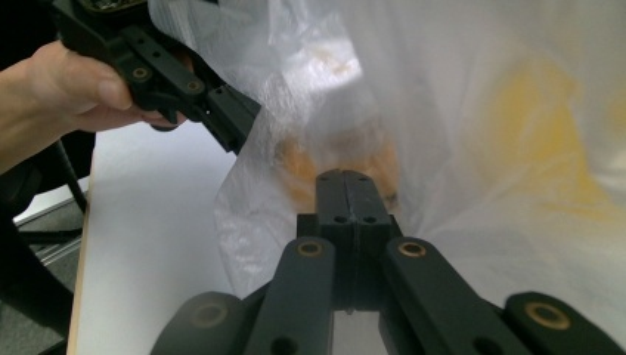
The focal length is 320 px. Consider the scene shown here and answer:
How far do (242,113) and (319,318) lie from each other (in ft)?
0.314

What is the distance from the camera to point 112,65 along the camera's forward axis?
0.479 feet

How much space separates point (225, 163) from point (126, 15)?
203mm

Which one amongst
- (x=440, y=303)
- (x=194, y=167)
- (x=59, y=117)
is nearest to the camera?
(x=440, y=303)

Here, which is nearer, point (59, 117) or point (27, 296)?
point (59, 117)

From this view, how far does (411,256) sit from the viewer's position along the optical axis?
0.217ft

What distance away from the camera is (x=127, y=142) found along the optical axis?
41.5 centimetres

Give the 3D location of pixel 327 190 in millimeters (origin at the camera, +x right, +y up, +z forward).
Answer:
(4, -4, 96)

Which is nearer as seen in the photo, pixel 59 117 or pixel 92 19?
pixel 92 19

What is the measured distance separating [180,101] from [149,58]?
0.89 inches

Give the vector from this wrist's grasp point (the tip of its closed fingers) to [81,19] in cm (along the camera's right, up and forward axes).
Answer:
(-11.0, 7.6, 2.8)

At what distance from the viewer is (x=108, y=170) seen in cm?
38.4

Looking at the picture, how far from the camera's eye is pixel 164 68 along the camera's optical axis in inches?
5.61

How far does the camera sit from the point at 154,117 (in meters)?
0.215

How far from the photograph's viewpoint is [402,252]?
0.068 meters

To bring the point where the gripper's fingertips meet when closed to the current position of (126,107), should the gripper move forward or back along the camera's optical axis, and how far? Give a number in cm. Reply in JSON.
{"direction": "forward", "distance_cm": 4.2}

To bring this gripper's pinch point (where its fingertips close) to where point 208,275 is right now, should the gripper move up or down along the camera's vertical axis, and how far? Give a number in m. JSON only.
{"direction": "down", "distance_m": 0.072}

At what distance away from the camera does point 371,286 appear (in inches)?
3.10

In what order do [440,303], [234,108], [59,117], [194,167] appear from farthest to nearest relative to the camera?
1. [194,167]
2. [59,117]
3. [234,108]
4. [440,303]

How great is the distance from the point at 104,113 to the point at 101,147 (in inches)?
9.55

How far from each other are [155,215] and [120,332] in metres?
0.109

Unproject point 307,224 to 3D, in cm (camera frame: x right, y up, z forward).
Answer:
(-0.1, -1.3, 8.6)

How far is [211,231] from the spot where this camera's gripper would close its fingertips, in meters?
0.201

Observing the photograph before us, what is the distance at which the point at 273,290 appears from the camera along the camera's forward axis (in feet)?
0.188

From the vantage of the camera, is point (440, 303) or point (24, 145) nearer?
point (440, 303)

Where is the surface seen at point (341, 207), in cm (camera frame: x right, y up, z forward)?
(0.8, -0.8, 8.6)

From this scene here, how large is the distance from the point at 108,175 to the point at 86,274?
0.439ft
